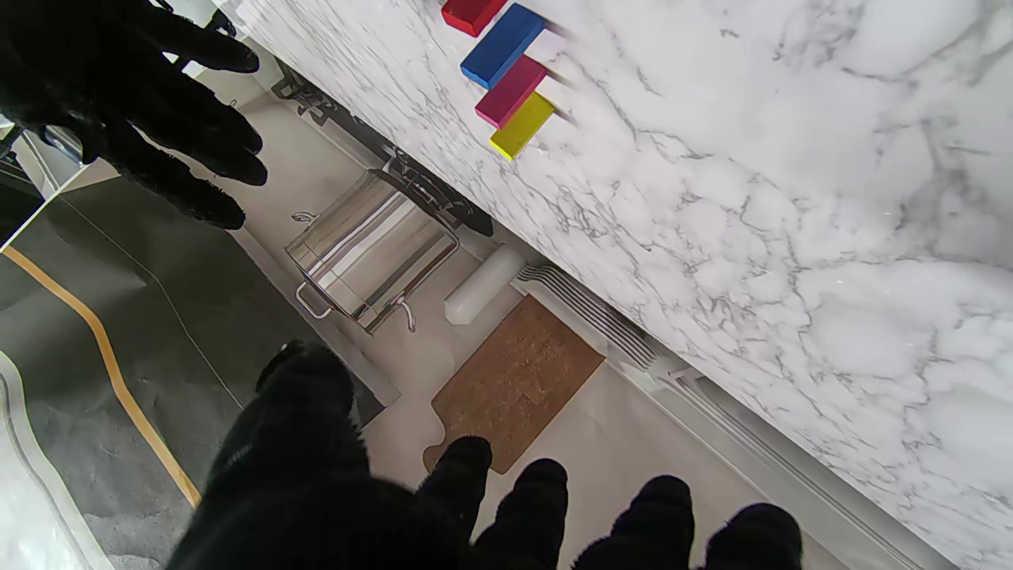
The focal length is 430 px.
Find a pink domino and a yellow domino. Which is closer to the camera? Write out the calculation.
Pink domino: pixel (508, 93), depth ≈ 24.9 cm
Yellow domino: pixel (504, 141), depth ≈ 27.8 cm
Depths: 24.9 < 27.8
Closer to the camera: pink domino
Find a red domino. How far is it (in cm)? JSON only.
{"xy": [472, 22], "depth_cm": 18.1}
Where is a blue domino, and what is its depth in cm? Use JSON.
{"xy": [487, 64], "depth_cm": 21.4}
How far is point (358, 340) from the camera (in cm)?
74.5
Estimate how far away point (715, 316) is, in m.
0.390
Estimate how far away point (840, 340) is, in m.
0.268
